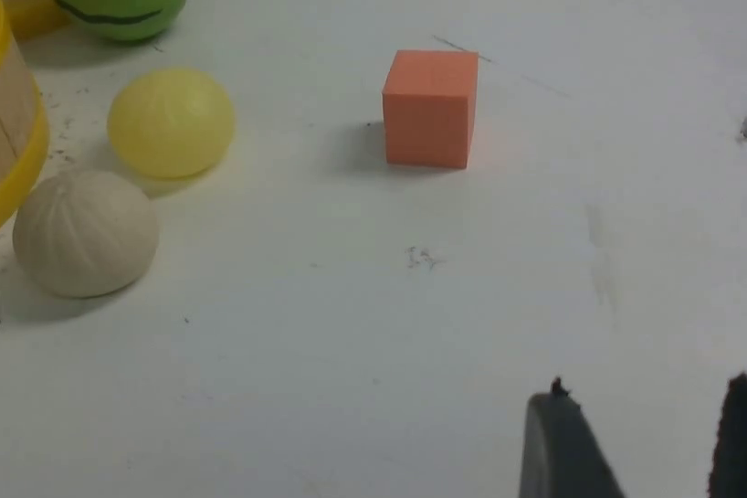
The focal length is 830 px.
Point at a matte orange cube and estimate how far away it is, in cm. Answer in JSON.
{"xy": [430, 90], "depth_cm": 32.8}
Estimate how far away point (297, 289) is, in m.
0.306
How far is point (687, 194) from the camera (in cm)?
32.3
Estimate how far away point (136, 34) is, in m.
0.440
